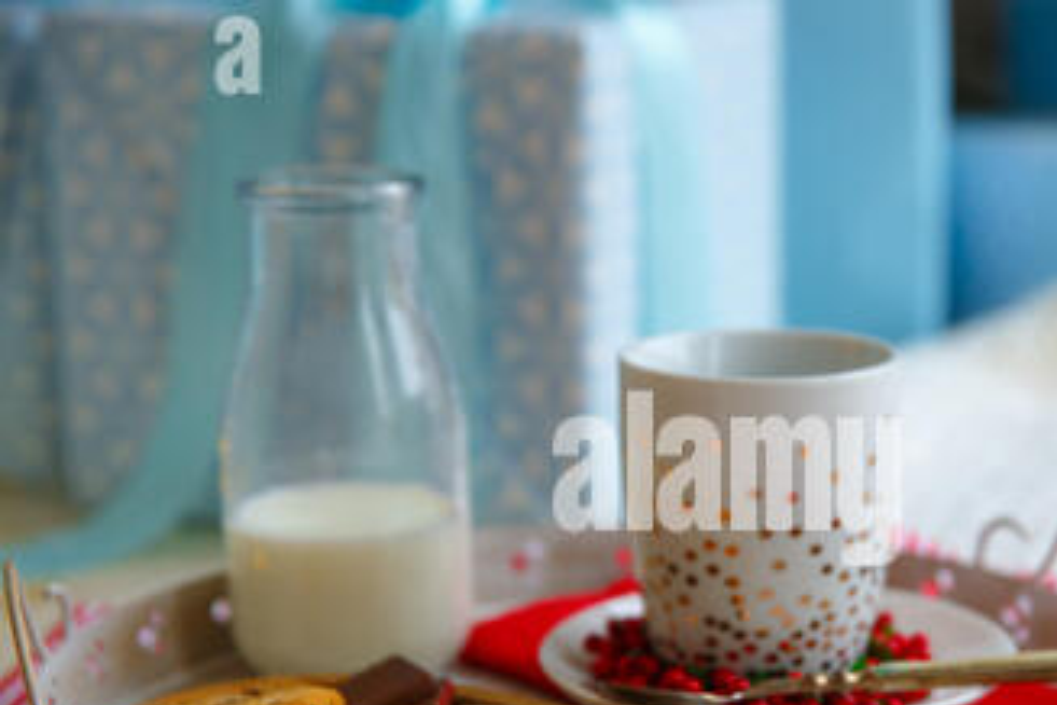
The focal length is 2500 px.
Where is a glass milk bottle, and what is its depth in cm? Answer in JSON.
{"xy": [344, 434], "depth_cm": 89.8}
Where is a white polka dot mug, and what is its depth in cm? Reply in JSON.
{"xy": [761, 493], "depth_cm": 75.4}
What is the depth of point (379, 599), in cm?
84.0
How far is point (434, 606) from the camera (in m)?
0.851
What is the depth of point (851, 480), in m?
0.762
